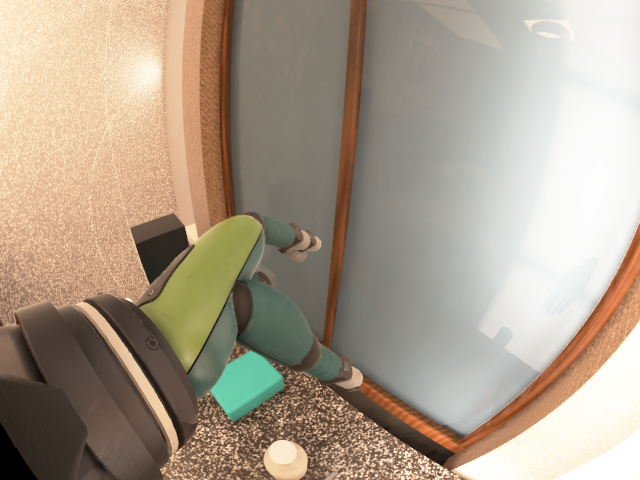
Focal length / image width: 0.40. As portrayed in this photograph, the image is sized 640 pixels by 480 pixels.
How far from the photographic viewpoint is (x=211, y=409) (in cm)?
52.9

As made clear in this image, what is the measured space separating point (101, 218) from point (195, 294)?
1.85m

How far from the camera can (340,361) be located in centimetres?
13.5

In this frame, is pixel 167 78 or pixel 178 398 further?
pixel 167 78

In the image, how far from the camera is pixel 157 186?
1495 mm

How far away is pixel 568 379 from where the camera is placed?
21.1 centimetres

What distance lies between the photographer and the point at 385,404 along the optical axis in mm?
600

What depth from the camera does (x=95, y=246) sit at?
126.7 cm

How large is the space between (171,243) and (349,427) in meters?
0.70

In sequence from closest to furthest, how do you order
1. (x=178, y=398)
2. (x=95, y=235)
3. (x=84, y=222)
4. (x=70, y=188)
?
(x=178, y=398) < (x=70, y=188) < (x=84, y=222) < (x=95, y=235)

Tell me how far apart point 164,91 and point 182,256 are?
5.859 ft

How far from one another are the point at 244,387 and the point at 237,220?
0.58 meters

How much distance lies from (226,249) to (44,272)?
6.720 feet

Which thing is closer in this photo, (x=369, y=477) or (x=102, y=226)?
(x=369, y=477)

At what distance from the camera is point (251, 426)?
0.51 m

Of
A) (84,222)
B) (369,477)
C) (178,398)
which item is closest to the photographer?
(178,398)

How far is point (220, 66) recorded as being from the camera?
628 millimetres

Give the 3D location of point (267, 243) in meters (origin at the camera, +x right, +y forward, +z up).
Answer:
(-0.033, 0.157, -0.002)

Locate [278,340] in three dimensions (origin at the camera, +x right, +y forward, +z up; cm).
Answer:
(-1.7, 9.9, -4.2)

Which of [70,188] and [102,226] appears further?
[102,226]

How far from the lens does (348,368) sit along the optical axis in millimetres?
139

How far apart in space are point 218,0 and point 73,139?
1.25 metres

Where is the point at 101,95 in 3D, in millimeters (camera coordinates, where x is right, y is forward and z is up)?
(-1316, 944, 871)
